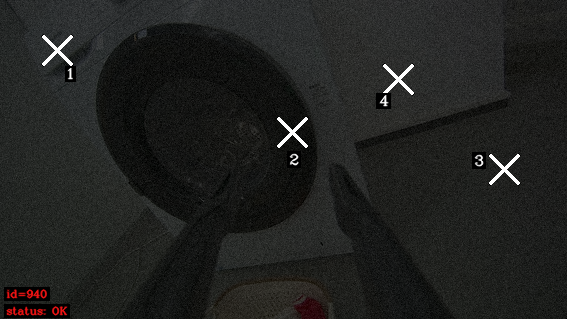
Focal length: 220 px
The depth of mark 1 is 435 mm.
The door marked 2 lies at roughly 401 mm from the camera.
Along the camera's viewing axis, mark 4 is 898 mm out.
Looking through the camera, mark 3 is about 672 mm away.
